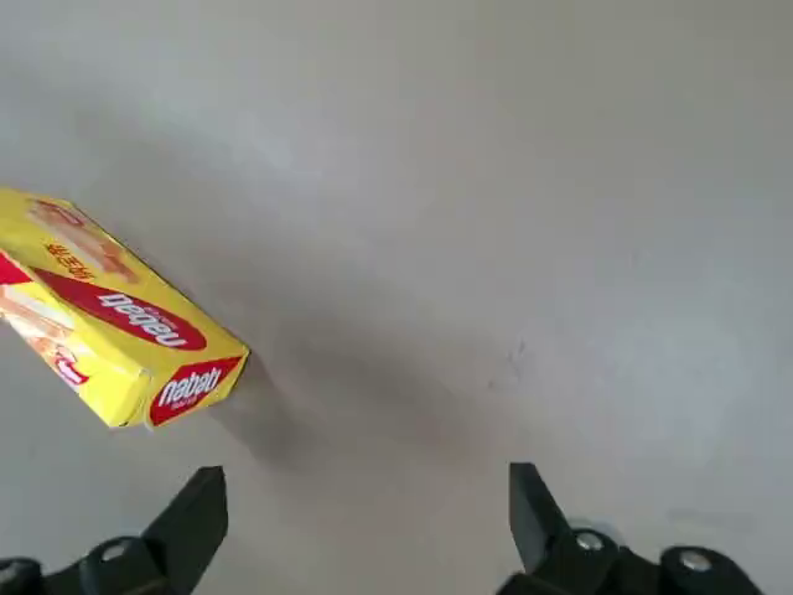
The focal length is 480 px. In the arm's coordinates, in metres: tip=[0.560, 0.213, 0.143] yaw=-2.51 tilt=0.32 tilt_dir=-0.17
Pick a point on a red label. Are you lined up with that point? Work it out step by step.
Red label: pixel (118, 305)
Spot straight below the gripper: (438, 415)
Error right in the picture ≈ -0.180 m
Error up in the picture ≈ 0.066 m
Picture right, in the arm's axes = (cos(yaw), sin(yaw)) = (cos(-2.51), sin(-2.51)) = (-0.807, -0.590)
Picture up, in the arm's axes = (-sin(yaw), cos(yaw)) = (0.590, -0.807)
Move = error right × picture right + error up × picture up = -0.180 × (-0.807, -0.590) + 0.066 × (0.590, -0.807) = (0.184, 0.053) m
Goal = tip + move = (0.560, 0.213) + (0.184, 0.053) = (0.744, 0.266) m
Distance to move = √(0.184² + 0.053²) = 0.191 m
Lined up (within 0.02 m)? 0.191 ≥ 0.02, so no
